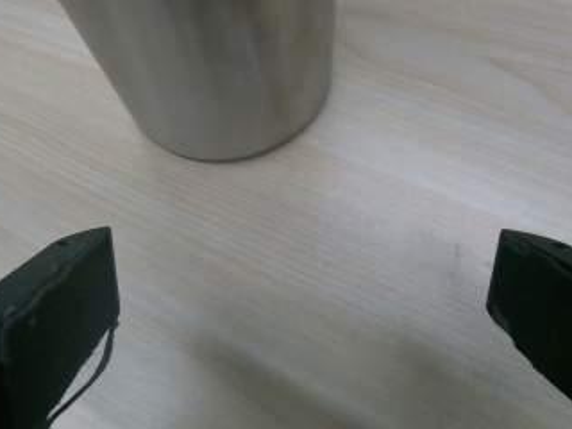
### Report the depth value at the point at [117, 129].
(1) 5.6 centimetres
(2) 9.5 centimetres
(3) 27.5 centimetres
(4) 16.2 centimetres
4

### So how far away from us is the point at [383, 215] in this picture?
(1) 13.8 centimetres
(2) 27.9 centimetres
1

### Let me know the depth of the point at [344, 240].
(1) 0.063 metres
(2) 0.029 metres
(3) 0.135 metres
3

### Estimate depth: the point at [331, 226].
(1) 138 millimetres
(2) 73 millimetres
1

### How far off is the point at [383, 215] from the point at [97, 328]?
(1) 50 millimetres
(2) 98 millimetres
2

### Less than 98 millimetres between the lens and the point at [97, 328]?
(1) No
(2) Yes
2

